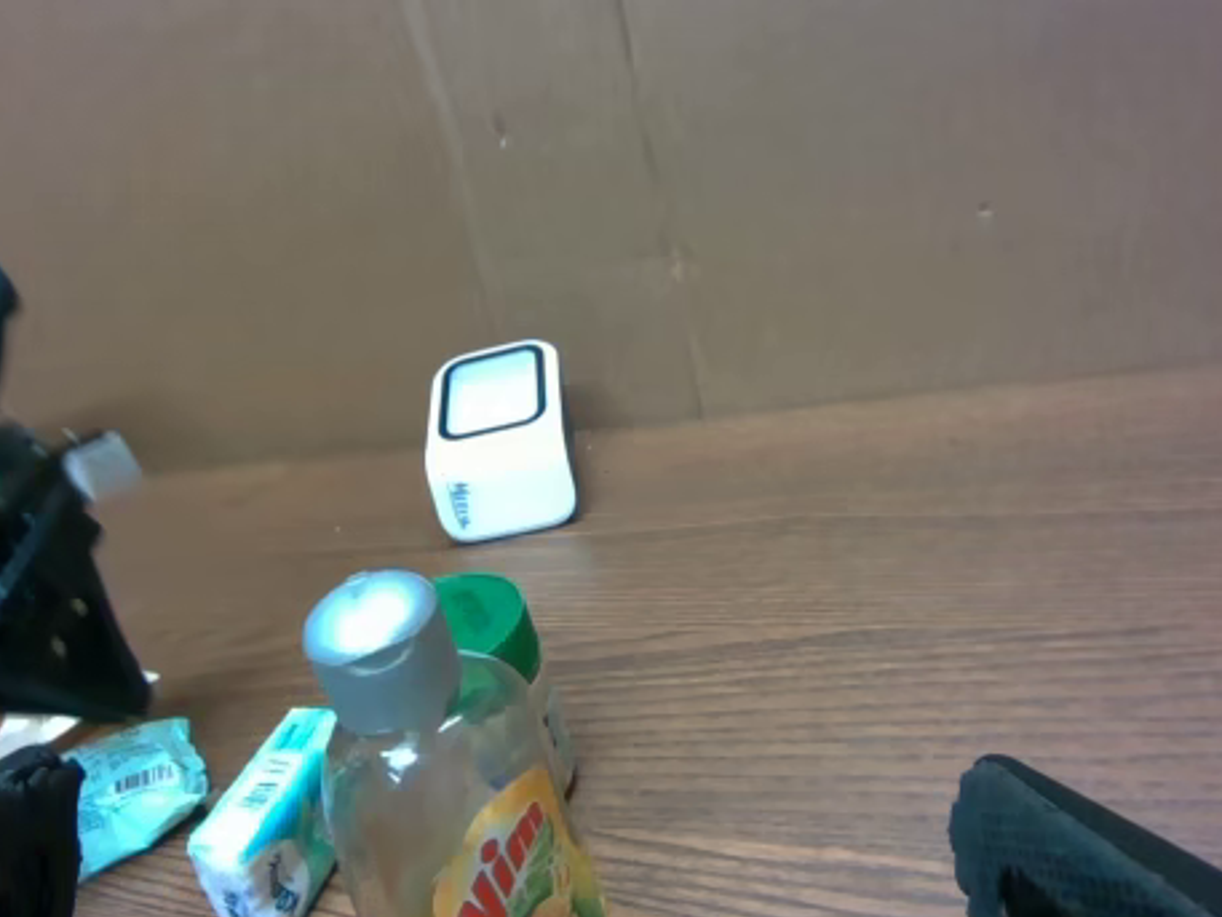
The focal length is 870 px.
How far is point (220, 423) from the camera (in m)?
0.83
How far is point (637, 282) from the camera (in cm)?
60.6
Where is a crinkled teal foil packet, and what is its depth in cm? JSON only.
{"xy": [148, 779], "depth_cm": 38.4}
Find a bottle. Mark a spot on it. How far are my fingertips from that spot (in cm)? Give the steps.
Where the fingertips would meet: at (539, 795), depth ≈ 9.5 cm
Bottle: at (469, 872), depth ≈ 19.7 cm
Ahead = object depth - fingertip depth = 19.7 - 9.5 = 10.2 cm
Right of the fingertips ≈ -1.6 cm
Down from the fingertips ≈ 5.5 cm
Straight-line distance = √(ahead² + right² + down²) = √(10.2² + (-1.6)² + 5.5²) = 11.7 cm
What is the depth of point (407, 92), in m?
0.60
